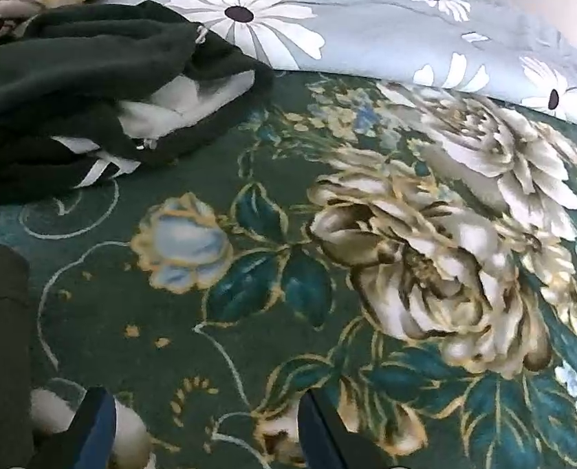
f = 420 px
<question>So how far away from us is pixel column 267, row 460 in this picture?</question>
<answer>204 millimetres</answer>
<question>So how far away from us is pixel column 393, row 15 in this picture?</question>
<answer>512 millimetres</answer>
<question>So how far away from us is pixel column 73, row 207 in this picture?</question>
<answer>295 millimetres</answer>
